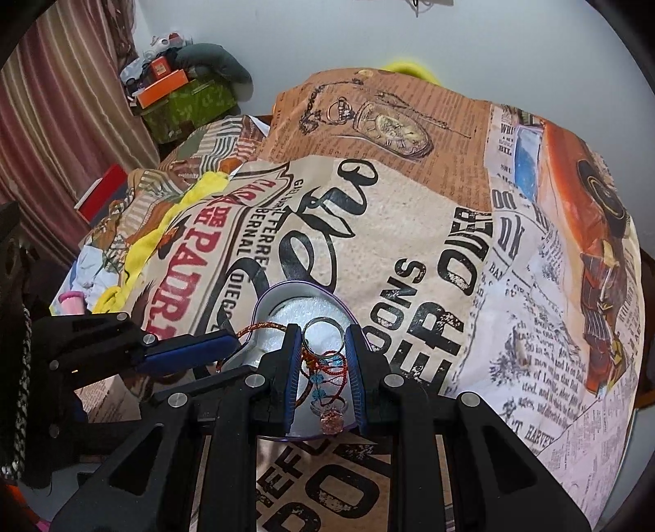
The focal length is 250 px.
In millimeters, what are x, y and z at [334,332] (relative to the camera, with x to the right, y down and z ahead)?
(10, 38, 153)

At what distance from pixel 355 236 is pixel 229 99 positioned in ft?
5.212

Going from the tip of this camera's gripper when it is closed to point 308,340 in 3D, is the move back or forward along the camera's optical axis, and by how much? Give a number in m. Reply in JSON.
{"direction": "forward", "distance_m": 0.024}

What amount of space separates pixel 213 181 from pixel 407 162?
1.191 ft

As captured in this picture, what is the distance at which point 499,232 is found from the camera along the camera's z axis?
186mm

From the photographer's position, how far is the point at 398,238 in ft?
0.665

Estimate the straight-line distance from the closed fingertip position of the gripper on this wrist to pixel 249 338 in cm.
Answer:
4.9

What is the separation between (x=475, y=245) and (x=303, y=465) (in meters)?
0.205

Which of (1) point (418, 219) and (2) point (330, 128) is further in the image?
(2) point (330, 128)

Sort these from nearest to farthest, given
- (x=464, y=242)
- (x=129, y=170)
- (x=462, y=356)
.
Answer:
1. (x=462, y=356)
2. (x=464, y=242)
3. (x=129, y=170)

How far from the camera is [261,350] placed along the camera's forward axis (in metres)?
0.157

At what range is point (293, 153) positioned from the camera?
0.339 m

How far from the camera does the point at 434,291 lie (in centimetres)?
16.8

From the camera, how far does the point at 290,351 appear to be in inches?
3.85

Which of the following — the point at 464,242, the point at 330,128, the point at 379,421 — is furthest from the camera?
the point at 330,128

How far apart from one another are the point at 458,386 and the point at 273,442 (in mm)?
130

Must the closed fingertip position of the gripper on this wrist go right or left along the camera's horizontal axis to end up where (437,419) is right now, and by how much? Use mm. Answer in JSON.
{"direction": "right", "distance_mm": 35}

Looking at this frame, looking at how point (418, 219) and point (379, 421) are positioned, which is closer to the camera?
point (379, 421)

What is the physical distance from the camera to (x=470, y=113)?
1.215 ft

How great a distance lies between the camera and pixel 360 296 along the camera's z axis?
17.9cm

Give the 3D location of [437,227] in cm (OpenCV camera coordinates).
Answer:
(10.9, -4.0, 21.3)

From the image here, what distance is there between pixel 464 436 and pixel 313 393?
9.8 cm

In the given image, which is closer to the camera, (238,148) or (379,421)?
(379,421)

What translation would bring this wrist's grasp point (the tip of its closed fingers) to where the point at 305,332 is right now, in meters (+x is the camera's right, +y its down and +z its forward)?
(-0.010, 0.003, 0.028)

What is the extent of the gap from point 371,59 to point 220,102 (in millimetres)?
916

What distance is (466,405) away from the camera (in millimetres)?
61

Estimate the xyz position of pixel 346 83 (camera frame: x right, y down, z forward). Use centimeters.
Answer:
(5.0, -33.7, 36.3)
